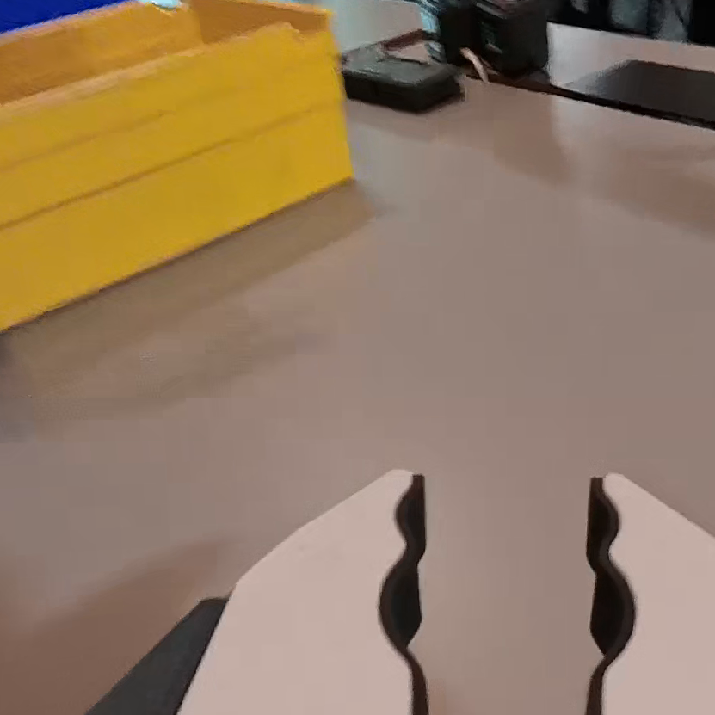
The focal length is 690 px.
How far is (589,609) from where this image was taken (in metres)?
0.21

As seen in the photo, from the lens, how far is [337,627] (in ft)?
0.28

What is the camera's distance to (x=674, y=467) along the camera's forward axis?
9.98 inches

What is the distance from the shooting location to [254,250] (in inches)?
20.03

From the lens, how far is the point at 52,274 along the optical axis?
0.48m

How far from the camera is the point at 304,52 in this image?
0.52m

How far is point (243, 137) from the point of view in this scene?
1.694 ft
